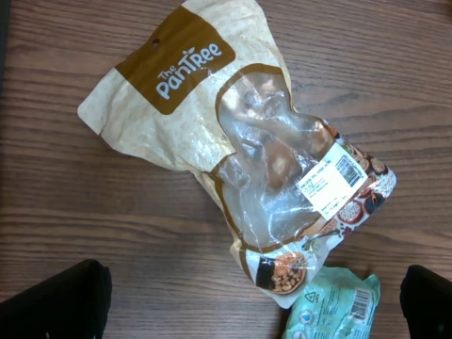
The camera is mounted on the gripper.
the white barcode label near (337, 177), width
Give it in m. 0.047 m
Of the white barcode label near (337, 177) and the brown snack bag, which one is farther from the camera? the white barcode label
